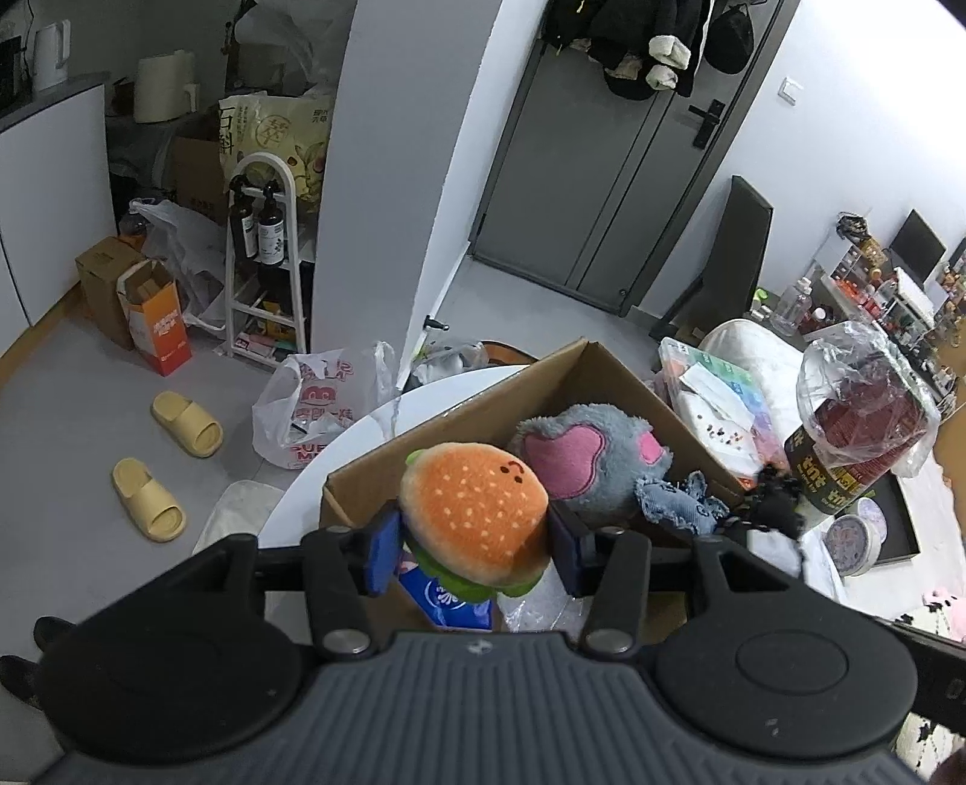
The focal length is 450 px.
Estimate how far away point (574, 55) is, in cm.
118.6
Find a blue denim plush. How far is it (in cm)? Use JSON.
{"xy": [678, 501], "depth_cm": 22.2}
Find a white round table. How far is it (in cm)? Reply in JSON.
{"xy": [362, 434], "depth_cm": 31.2}
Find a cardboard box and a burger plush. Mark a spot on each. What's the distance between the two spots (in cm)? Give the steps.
Cardboard box: at (609, 368), depth ≈ 28.5 cm
Burger plush: at (474, 513), depth ≈ 12.9 cm
Difference in the image plane ≈ 10.3 cm
Depth difference = 28.5 - 12.9 = 15.6 cm
Straight-line distance = √(difference in the image plane² + depth difference²) = √(10.3² + 15.6²) = 18.7 cm
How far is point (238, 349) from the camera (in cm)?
112.7
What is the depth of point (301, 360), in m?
0.902
